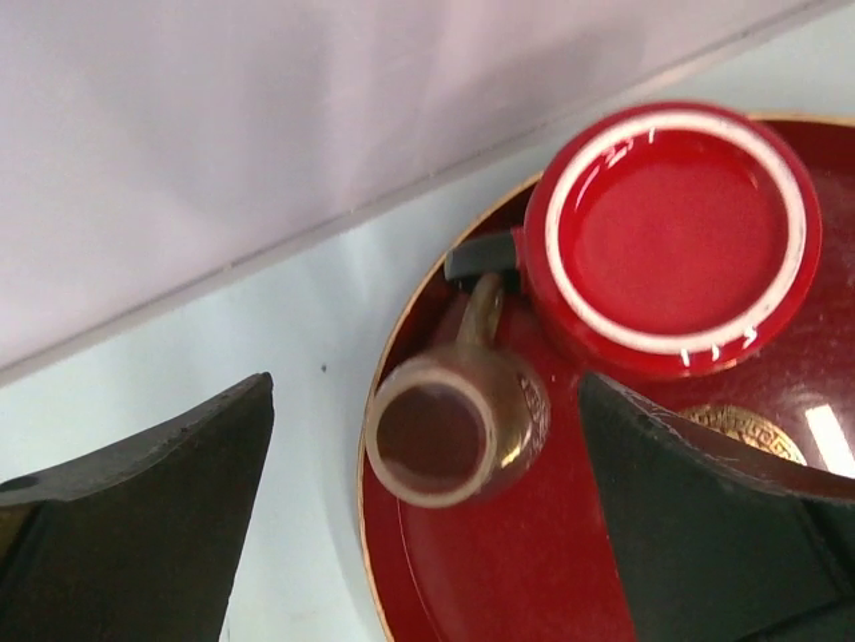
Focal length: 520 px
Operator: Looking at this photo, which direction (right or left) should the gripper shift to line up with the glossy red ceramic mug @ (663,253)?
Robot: Right.
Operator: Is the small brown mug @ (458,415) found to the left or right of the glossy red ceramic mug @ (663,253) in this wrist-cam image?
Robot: Left.
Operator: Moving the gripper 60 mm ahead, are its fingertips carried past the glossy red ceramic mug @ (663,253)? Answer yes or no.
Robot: Yes.
